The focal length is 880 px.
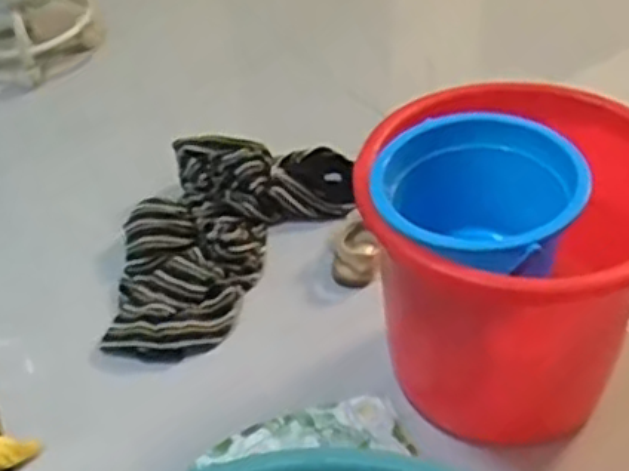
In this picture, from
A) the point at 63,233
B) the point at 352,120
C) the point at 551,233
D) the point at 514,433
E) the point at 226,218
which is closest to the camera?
the point at 551,233

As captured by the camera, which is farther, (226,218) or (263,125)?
(263,125)

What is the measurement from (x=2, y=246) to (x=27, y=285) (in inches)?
4.02

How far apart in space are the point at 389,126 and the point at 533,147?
0.160m

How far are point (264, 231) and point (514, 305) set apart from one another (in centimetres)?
48.7

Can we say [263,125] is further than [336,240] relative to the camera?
Yes

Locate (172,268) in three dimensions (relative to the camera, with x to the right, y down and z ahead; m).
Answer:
(-0.188, 0.044, 1.163)

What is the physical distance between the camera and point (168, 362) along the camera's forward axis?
1104mm

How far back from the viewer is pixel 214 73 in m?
2.316

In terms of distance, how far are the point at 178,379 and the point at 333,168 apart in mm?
433

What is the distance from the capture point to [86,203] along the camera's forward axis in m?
2.021

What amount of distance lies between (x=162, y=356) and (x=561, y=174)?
21.30 inches

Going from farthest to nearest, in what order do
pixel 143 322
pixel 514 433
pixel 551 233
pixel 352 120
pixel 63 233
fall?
pixel 352 120, pixel 63 233, pixel 143 322, pixel 514 433, pixel 551 233

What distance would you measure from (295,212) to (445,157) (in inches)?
14.64

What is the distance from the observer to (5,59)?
5.469ft

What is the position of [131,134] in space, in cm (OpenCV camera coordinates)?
(-44.1, -24.5, 211.4)

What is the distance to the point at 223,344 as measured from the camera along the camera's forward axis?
43.41 inches

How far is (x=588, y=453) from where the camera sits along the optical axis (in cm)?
103.6

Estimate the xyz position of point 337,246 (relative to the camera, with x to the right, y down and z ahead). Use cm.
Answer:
(3.1, 1.5, 119.4)

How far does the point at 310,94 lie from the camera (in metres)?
2.346

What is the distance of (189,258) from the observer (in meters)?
1.181

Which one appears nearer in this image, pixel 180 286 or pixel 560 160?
pixel 560 160

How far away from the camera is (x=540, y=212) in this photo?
0.889m
